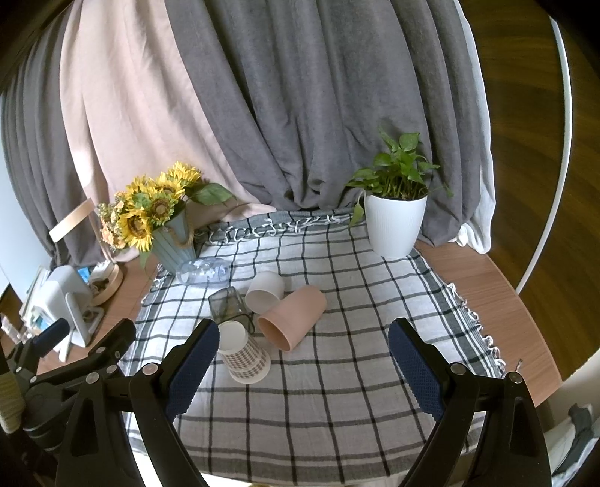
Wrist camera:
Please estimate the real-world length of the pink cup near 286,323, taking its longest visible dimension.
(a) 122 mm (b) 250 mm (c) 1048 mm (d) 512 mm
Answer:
a
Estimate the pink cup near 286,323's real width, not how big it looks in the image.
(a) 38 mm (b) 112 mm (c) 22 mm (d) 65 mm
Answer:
d
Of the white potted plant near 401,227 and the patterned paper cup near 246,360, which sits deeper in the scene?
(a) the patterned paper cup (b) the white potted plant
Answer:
b
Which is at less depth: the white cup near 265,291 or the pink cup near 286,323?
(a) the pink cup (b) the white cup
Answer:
a
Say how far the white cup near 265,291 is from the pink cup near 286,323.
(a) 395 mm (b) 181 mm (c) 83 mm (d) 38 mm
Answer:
c
